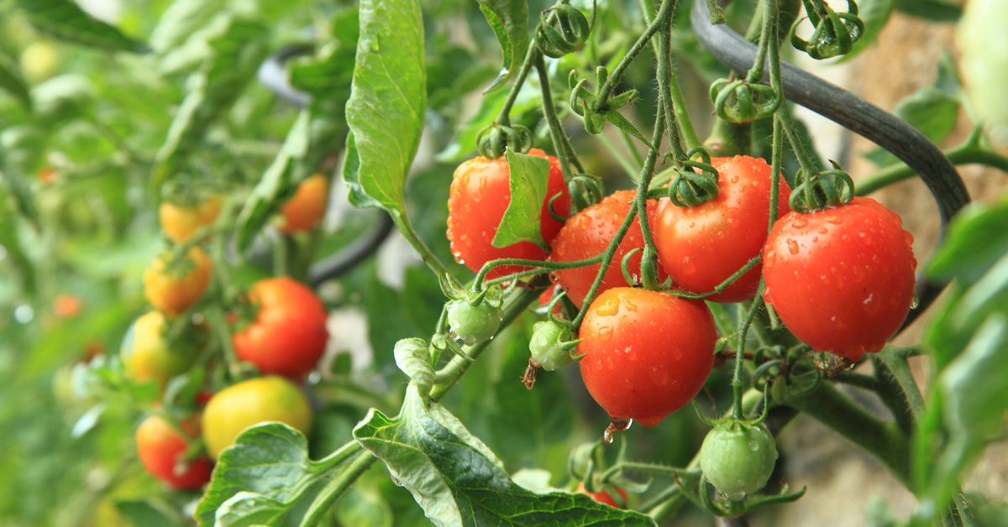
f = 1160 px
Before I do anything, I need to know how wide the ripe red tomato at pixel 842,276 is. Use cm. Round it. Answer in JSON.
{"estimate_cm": 5}
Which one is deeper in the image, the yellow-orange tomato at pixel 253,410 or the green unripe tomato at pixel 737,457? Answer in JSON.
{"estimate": "yellow-orange tomato"}
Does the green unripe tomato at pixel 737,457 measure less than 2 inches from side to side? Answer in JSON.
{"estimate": true}
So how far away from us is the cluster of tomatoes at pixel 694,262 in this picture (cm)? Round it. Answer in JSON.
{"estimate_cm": 42}
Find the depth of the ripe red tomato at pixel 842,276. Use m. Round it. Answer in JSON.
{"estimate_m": 0.39}
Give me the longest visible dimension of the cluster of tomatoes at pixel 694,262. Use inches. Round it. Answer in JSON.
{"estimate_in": 6}
